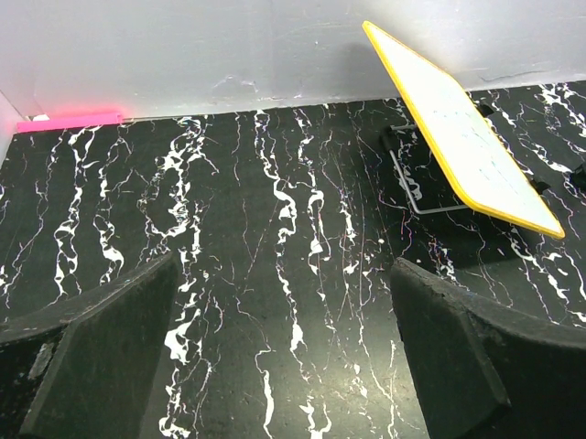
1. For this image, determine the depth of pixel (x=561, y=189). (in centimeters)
about 47.4 cm
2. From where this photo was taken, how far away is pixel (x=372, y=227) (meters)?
about 0.447 m
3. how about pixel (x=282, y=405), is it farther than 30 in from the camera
no
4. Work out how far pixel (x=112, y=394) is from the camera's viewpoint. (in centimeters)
about 9.6 cm
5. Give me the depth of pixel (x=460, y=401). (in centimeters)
about 8.9 cm
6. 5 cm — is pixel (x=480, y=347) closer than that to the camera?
no
